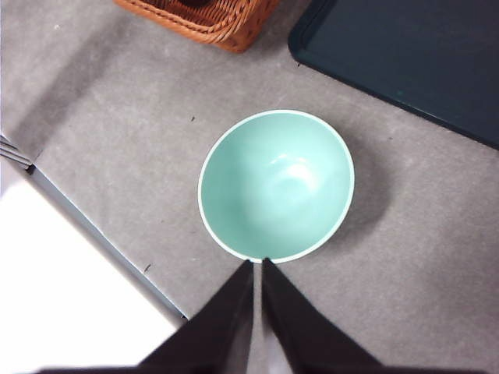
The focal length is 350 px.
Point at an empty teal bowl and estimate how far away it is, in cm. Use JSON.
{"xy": [275, 184], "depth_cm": 31.4}
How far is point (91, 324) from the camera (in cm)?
33.8
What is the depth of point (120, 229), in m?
0.362
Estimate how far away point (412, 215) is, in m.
0.274
